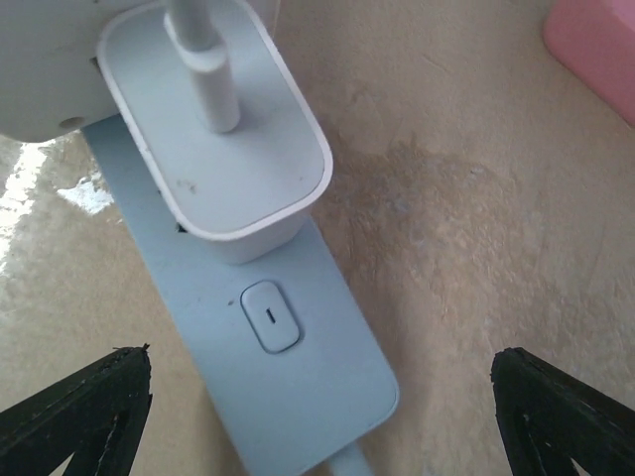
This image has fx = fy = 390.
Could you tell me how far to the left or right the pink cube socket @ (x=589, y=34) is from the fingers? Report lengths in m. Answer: right 0.097
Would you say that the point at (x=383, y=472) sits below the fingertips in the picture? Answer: yes
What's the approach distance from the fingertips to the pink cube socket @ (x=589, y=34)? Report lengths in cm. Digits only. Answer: 8.7
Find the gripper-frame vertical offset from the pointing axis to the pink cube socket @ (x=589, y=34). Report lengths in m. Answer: up 0.076
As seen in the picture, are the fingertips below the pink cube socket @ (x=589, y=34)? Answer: yes
